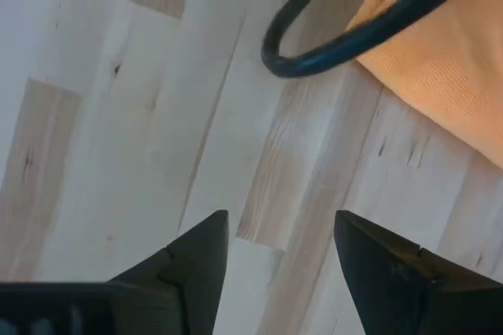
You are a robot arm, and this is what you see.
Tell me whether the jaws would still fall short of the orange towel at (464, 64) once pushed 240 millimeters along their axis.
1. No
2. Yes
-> 1
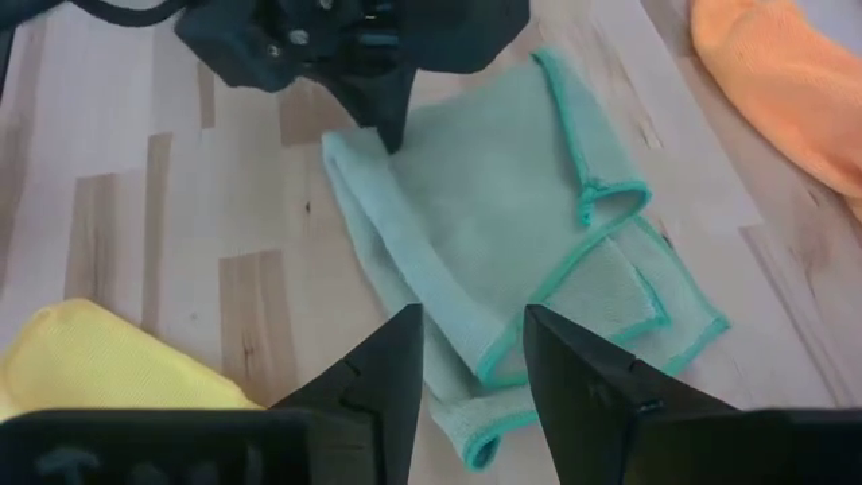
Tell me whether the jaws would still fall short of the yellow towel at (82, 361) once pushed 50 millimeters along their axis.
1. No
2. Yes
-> 2
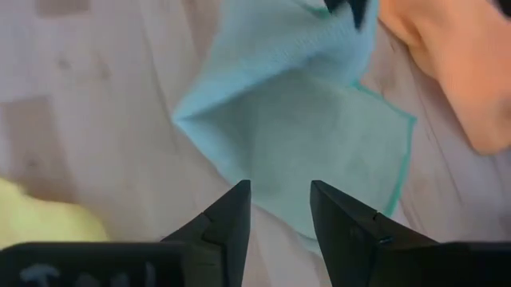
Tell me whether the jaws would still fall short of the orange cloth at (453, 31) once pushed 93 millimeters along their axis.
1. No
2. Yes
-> 2
